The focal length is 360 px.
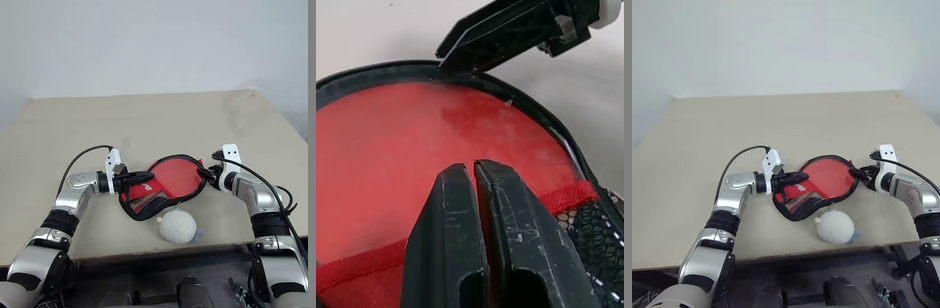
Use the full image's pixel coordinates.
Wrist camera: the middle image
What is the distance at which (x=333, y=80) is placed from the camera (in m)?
0.219

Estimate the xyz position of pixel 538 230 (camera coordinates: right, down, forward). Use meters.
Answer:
(0.013, 0.014, 0.070)

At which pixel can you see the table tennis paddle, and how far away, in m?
(419, 159), 0.186 m

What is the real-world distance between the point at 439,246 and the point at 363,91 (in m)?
0.181

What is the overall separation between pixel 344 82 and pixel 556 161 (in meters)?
0.138

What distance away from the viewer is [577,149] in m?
0.195

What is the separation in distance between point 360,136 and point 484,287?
0.482 ft

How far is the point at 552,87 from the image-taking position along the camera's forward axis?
0.944 ft

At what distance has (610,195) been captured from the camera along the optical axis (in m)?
0.178

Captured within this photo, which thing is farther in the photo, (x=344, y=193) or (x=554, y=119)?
(x=554, y=119)

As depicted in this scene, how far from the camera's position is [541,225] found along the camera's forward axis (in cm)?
7.1

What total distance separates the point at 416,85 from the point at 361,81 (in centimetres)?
3.6

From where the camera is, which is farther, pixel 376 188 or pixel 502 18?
pixel 502 18

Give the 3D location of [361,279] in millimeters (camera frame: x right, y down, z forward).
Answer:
(-38, 44, 124)

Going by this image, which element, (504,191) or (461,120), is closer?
(504,191)

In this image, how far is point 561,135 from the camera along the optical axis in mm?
204

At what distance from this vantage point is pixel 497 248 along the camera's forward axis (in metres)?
0.067

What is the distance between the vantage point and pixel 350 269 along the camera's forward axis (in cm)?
12.6
